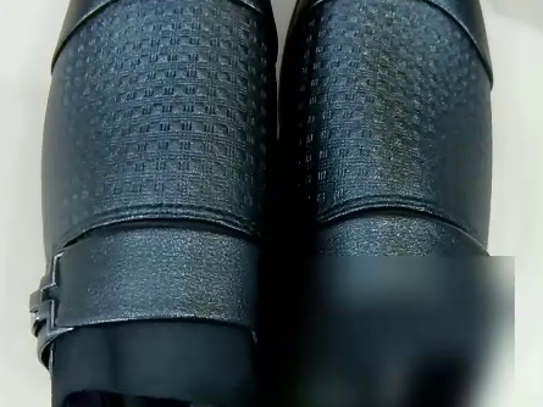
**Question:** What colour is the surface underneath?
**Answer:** Off-white.

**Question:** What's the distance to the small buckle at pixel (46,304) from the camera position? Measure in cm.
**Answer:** 10.3 centimeters

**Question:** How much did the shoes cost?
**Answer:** Can't tell from the photo.

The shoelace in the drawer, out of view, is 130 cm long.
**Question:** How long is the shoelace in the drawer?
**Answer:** The shoelace in the drawer is 130 cm long.

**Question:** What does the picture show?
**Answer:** A pair of dark, textured leather-look shoes seen from above on a pale surface, with part of the lower right blurred.

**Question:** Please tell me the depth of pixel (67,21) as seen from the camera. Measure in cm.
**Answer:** 13.6 centimeters

